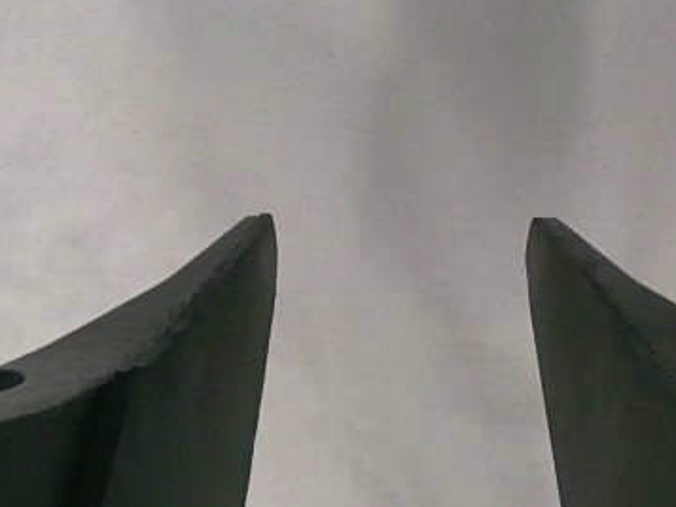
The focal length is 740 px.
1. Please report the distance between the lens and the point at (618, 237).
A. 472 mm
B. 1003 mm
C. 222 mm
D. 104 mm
C.
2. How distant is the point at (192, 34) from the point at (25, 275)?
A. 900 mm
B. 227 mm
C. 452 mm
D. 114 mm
D.
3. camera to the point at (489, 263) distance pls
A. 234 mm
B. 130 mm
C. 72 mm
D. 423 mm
A.
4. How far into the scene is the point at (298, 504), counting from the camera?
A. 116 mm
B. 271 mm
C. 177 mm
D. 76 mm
B.
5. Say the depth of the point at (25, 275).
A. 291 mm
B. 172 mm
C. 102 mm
A.
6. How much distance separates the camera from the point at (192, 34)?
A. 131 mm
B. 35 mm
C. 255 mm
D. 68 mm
C.
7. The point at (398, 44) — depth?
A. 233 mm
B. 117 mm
A.
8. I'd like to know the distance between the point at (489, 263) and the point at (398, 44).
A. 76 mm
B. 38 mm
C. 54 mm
A.
